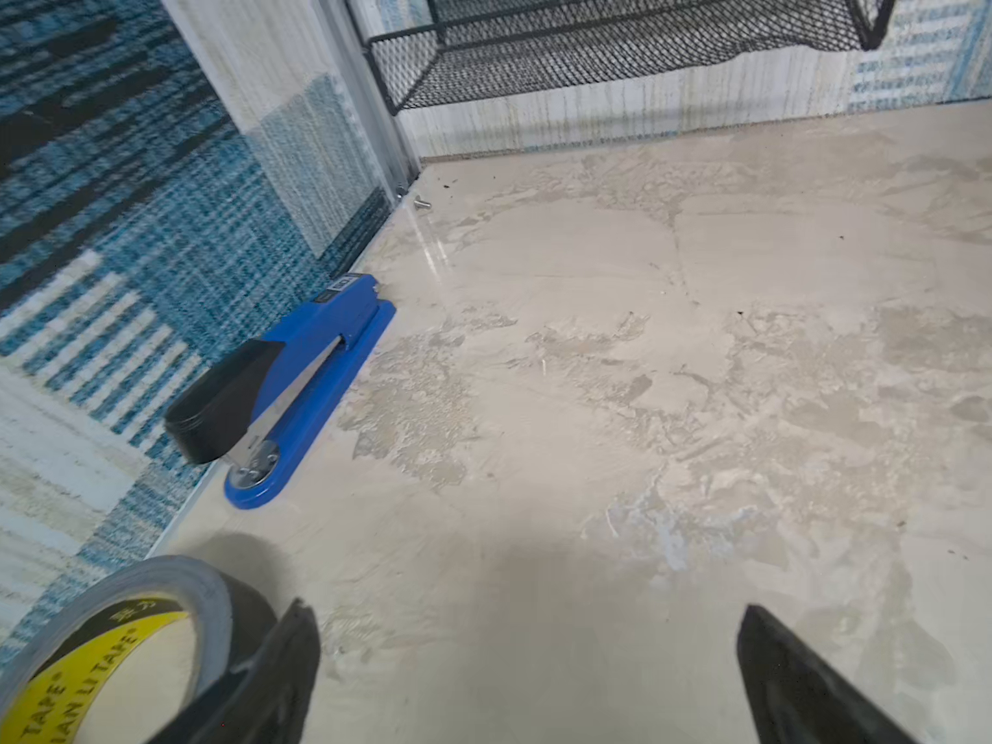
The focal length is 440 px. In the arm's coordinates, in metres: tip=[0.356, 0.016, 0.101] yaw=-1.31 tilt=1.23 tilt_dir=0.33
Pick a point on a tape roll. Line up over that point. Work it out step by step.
Tape roll: at (151, 586)
Where the gripper would land: (569, 700)
Error right in the image ≈ -0.168 m
Error up in the image ≈ 0.039 m
Image right, in the arm's axes = (cos(yaw), sin(yaw)) = (cos(-1.31), sin(-1.31)) = (0.258, -0.966)
Image up, in the arm's axes = (-sin(yaw), cos(yaw)) = (0.966, 0.258)
Move = error right × image right + error up × image up = -0.168 × (0.258, -0.966) + 0.039 × (0.966, 0.258) = (-0.006, 0.172) m
Target = tip + move = (0.356, 0.016) + (-0.006, 0.172) = (0.350, 0.188) m
Distance to move = √((-0.006)² + 0.172²) = 0.172 m
Already lined up (within 0.02 m)? 0.172 ≥ 0.02, so no
